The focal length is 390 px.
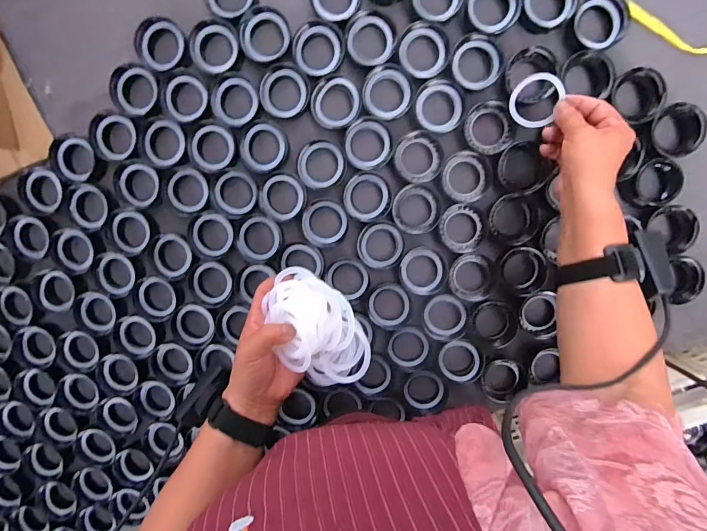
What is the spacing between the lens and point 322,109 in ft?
1.76

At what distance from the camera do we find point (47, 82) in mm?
604

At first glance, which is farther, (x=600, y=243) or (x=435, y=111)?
(x=435, y=111)

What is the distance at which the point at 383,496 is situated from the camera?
1.121 ft

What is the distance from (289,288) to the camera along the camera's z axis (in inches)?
15.21

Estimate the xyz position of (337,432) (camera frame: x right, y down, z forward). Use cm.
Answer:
(-1.8, 18.8, 44.1)

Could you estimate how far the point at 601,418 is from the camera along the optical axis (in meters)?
0.32

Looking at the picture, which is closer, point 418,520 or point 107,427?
point 418,520

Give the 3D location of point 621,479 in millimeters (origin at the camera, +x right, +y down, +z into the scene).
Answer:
(177, 141, 255)

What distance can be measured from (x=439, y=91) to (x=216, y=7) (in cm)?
31.8

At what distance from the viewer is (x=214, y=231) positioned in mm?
621

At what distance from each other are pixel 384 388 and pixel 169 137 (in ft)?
1.62

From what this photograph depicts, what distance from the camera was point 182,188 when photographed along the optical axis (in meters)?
0.60

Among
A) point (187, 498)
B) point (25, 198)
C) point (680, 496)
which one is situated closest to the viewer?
point (680, 496)

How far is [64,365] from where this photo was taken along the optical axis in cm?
66.1

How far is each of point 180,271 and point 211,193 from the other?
133 millimetres

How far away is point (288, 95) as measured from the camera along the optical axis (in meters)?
0.55

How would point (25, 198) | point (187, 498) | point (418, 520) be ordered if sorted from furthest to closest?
1. point (25, 198)
2. point (187, 498)
3. point (418, 520)

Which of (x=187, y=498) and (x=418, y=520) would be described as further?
(x=187, y=498)

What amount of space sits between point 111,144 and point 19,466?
58.5 centimetres

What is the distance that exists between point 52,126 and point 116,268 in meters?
0.24

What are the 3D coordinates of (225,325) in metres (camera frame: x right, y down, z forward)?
(-0.195, 0.092, 0.604)

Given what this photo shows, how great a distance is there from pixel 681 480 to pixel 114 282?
709mm
